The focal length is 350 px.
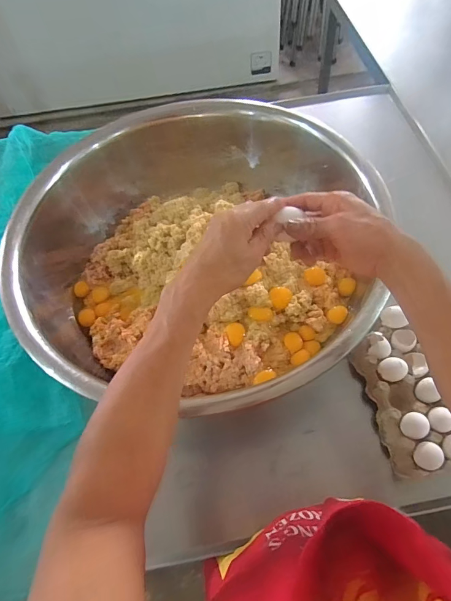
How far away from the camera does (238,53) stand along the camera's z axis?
236.7cm

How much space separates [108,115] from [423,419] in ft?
9.042

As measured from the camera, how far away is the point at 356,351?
0.659 m

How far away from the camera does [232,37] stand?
7.571ft

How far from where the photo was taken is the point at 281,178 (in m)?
0.822

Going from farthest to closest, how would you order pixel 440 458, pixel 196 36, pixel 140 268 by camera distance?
pixel 196 36
pixel 140 268
pixel 440 458

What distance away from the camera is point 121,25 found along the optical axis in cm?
236.2

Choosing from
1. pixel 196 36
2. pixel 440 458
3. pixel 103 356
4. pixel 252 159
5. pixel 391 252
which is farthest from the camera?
pixel 196 36

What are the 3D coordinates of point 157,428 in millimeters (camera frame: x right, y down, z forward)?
(-62, 118, 323)

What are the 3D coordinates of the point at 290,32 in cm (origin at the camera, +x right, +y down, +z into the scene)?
(42.8, -172.1, 237.7)

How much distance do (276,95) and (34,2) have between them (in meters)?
1.481

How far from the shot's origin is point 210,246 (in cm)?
36.8

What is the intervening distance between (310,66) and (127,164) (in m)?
2.164

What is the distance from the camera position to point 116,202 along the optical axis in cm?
85.0

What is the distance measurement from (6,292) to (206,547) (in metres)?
0.648

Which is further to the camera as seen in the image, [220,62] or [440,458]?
[220,62]

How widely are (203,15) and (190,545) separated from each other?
8.975 ft

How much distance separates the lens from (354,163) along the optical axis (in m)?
0.660

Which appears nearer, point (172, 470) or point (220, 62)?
point (172, 470)

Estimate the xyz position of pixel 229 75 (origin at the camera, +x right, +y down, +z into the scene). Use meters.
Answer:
(0.037, -1.518, 2.499)

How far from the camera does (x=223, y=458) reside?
0.816m

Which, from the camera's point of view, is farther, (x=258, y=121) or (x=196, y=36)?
(x=196, y=36)

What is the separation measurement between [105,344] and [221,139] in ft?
1.678
